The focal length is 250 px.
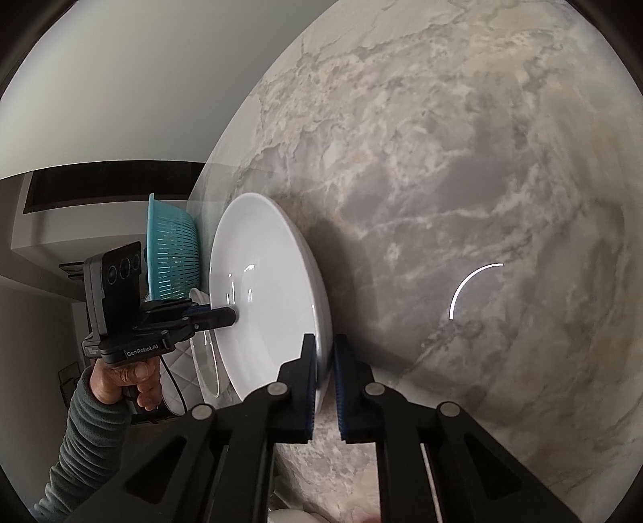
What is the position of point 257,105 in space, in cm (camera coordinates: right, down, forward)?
(-6.5, -17.0, 19.4)

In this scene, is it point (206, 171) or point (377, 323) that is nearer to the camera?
point (377, 323)

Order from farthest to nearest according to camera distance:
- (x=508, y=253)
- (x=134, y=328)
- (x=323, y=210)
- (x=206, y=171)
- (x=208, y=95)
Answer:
(x=208, y=95) > (x=206, y=171) > (x=134, y=328) > (x=323, y=210) > (x=508, y=253)

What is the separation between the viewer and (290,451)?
0.193m

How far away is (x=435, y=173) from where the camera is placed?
0.083m

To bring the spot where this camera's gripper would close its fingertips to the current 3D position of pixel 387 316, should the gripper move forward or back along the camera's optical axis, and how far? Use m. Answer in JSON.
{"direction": "back", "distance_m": 0.021}

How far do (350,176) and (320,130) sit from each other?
0.043 m

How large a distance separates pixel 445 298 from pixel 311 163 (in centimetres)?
11.0

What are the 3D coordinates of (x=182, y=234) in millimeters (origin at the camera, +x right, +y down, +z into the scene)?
(-214, -65, 327)

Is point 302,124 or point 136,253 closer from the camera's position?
point 302,124

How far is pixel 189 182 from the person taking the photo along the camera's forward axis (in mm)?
1836

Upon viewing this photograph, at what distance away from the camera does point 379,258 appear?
0.110 meters

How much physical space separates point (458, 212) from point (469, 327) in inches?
1.68

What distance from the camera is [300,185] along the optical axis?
0.151 meters

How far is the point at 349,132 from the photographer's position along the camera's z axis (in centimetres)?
11.4

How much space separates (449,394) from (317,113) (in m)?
0.169

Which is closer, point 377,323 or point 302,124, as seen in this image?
point 377,323

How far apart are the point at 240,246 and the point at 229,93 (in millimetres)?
657

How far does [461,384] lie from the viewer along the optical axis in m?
0.080

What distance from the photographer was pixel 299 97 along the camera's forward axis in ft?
0.466

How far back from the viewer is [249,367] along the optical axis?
0.677 feet

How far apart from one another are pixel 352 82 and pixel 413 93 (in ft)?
0.145

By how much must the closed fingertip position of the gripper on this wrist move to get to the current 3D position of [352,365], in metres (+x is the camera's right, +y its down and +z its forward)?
(0.011, 0.000, -0.031)

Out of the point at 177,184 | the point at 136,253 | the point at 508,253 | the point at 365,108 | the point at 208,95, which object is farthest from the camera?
the point at 177,184

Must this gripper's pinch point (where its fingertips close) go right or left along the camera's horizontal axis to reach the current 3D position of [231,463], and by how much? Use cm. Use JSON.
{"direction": "left", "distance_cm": 2.4}

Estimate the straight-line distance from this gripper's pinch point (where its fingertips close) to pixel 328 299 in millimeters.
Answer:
25

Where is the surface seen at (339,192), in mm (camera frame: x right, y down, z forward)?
(9, -45, 125)
